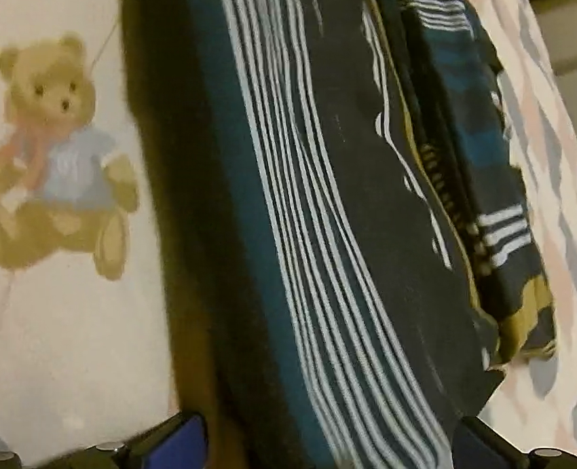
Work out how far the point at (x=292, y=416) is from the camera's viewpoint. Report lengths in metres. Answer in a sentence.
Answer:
As far as I can tell, the point at (x=292, y=416) is 0.143 m from the camera.
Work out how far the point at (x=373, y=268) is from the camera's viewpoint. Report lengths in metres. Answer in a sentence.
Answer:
As far as I can tell, the point at (x=373, y=268) is 0.205 m from the camera.
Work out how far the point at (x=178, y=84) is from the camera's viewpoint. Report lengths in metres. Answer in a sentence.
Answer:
As far as I can tell, the point at (x=178, y=84) is 0.151 m from the camera.
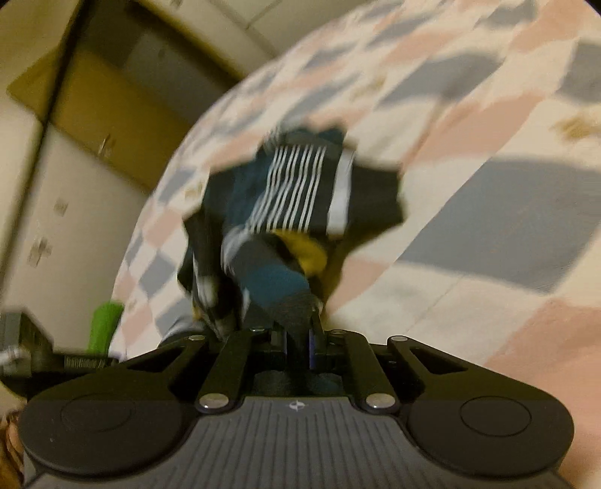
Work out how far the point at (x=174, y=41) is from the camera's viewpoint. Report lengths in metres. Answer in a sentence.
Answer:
As far as I can tell, the point at (x=174, y=41) is 2.353 m from the camera.
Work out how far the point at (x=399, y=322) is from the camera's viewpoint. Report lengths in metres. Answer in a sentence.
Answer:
As far as I can tell, the point at (x=399, y=322) is 0.207 m from the camera.
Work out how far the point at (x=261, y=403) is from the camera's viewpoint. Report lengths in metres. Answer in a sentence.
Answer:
As far as I can tell, the point at (x=261, y=403) is 0.057 m from the camera.
